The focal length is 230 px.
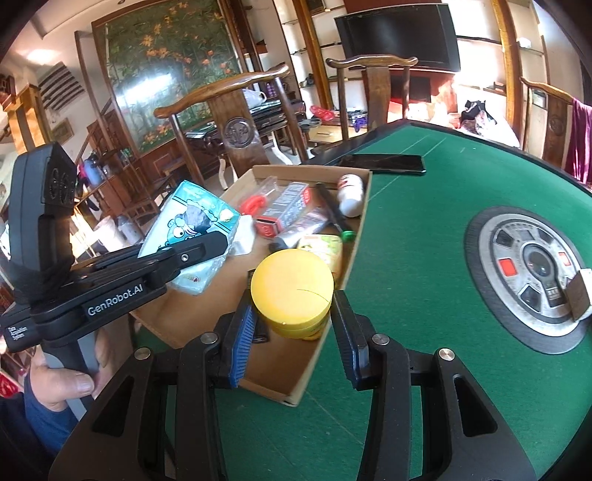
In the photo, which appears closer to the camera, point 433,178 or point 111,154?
point 433,178

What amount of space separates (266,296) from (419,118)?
2.451m

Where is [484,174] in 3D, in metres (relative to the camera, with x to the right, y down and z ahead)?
(0.356, -0.125, 0.299)

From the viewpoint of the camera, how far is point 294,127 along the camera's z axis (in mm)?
708

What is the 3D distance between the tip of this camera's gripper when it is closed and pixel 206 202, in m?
0.102

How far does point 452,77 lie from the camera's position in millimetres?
1235

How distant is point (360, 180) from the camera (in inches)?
11.84

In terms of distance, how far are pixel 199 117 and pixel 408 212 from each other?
3.126 m

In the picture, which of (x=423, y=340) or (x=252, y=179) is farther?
(x=252, y=179)

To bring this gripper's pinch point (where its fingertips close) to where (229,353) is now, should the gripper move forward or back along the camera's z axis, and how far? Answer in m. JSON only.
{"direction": "back", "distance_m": 0.056}

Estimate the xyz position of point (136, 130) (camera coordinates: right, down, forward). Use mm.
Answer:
(-1956, -1403, 2110)

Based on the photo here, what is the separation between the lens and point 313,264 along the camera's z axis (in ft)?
0.366

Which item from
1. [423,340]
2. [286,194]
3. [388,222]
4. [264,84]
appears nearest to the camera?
[423,340]

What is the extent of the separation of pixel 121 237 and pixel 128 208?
0.771 metres

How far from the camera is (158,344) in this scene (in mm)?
209

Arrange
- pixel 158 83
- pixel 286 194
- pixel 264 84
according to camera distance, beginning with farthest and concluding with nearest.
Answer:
pixel 264 84 > pixel 158 83 > pixel 286 194

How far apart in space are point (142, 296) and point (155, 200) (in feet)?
7.050

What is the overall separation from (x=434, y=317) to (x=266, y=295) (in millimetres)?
156

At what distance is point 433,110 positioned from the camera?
1.602 meters

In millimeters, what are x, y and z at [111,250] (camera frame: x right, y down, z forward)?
(-2144, 97, 2075)

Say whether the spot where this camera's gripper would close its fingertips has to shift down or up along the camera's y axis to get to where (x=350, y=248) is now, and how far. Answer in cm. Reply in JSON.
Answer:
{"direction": "up", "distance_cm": 3.0}

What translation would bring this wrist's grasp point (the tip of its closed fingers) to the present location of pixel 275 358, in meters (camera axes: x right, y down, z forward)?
(-0.016, 0.061, 0.043)

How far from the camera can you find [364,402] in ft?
0.432

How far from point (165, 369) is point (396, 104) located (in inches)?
101.81

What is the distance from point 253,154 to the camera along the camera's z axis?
28.12 inches

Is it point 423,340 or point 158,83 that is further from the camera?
point 158,83

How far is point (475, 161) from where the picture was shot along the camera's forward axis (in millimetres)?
338
